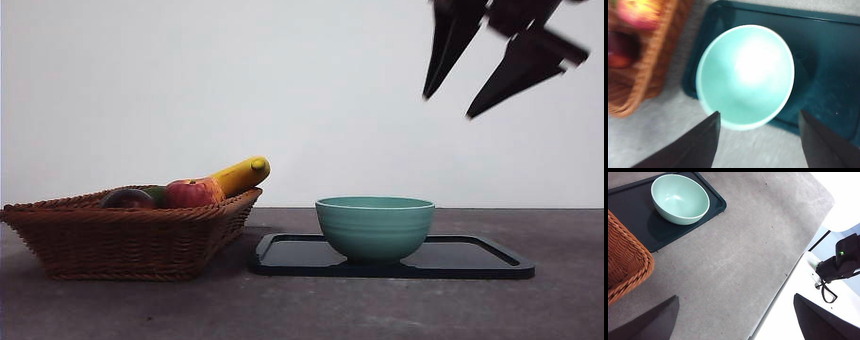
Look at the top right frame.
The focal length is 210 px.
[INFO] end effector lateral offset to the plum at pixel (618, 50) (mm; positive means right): -218
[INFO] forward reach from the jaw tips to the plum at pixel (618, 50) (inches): 8.1
